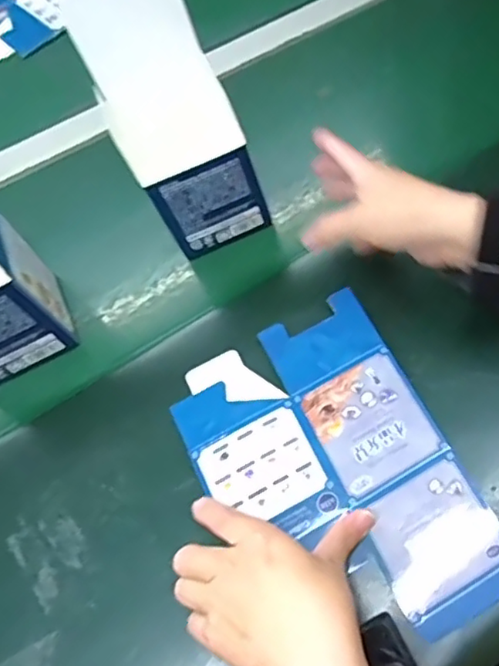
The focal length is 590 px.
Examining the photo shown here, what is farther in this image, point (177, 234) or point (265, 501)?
point (177, 234)

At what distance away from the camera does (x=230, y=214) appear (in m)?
0.496

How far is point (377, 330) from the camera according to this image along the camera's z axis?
0.435 meters

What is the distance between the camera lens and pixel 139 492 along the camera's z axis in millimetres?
434

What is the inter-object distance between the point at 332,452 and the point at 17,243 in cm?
28.3

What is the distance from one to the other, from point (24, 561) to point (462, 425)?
0.999 feet

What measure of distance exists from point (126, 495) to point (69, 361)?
0.408ft

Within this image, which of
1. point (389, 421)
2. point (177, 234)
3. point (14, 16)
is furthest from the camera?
point (14, 16)

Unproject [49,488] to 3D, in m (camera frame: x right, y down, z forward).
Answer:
(-0.128, 0.107, 0.455)

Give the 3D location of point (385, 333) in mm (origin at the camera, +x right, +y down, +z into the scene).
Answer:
(108, 1, 441)

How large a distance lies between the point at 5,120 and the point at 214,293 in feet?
1.177

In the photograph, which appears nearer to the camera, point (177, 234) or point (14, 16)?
point (177, 234)

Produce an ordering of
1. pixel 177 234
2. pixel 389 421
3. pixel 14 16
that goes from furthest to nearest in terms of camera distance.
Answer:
pixel 14 16, pixel 177 234, pixel 389 421

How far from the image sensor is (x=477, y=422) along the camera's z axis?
0.392 m

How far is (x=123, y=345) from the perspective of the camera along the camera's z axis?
507 millimetres

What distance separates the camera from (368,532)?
38.4 cm

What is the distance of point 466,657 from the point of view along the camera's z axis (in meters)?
0.339

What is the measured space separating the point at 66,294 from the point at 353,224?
267mm

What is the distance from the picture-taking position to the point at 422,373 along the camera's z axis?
0.418 m

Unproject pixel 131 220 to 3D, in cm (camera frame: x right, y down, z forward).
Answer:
(-9.2, -9.8, 54.7)

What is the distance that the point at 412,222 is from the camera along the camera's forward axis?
0.349m

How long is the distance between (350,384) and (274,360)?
61mm
